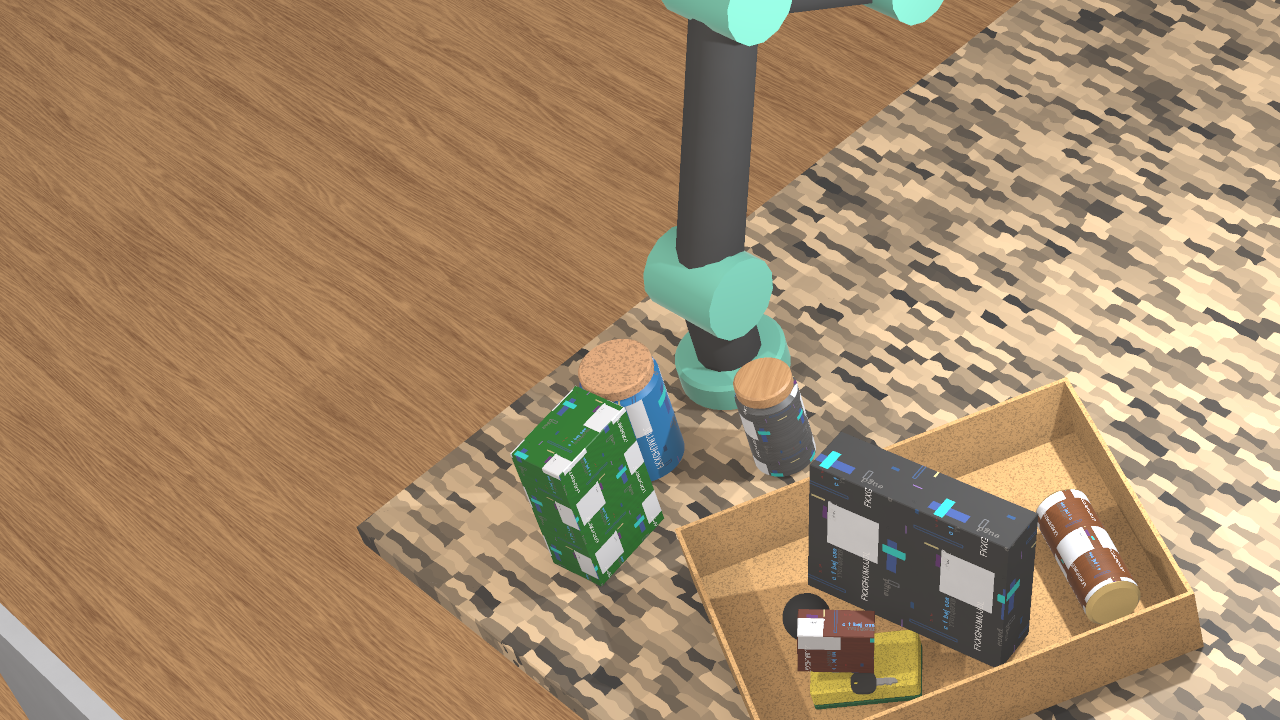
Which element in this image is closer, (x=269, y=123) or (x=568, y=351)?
(x=568, y=351)

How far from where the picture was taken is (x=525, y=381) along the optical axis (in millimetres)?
4245

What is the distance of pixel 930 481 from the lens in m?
2.74

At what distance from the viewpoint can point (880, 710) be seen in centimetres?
278.6

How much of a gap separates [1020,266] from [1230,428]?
12.73 inches

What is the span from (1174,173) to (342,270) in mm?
1648

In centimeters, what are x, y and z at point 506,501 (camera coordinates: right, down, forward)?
(-13.4, 14.2, 308.9)

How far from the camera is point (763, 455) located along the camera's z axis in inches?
118.03

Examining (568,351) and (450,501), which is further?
(568,351)

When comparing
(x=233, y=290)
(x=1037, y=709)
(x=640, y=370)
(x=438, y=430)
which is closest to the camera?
(x=1037, y=709)

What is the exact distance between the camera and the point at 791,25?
4.65 m

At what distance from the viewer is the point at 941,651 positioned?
2.82 m

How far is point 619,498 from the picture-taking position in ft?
9.68

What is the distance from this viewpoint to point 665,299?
119.77 inches

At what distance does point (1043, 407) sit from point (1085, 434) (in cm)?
4.9

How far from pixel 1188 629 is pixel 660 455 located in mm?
575

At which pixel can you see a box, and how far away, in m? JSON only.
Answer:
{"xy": [835, 641], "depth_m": 2.740}

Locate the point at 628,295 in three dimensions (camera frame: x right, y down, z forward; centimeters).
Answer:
(-1.6, -9.1, 431.6)
